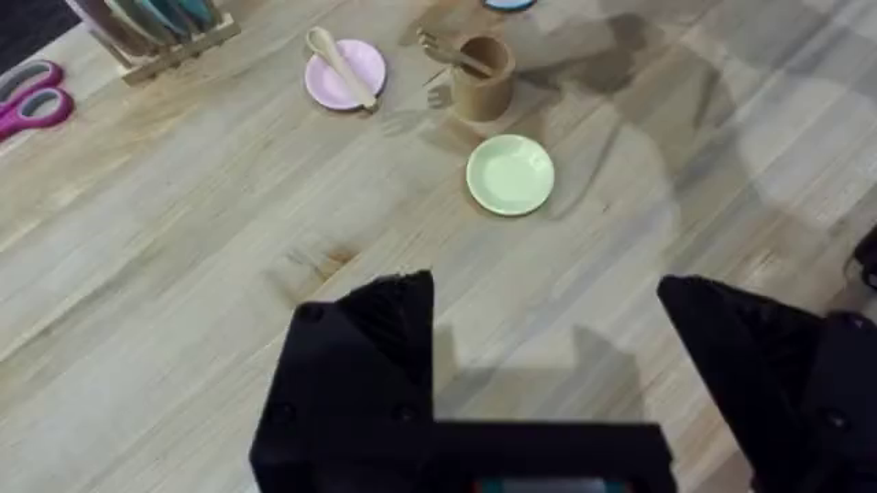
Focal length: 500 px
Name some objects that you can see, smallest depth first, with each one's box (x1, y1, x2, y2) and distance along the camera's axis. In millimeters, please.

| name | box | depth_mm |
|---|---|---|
| brown wooden cup | [452, 34, 515, 122] | 452 |
| light green plate | [466, 134, 555, 216] | 460 |
| pink plate | [304, 40, 386, 110] | 495 |
| wooden dish rack | [89, 0, 241, 85] | 499 |
| pink scissors | [0, 60, 74, 142] | 500 |
| wooden spoon | [306, 27, 377, 111] | 503 |

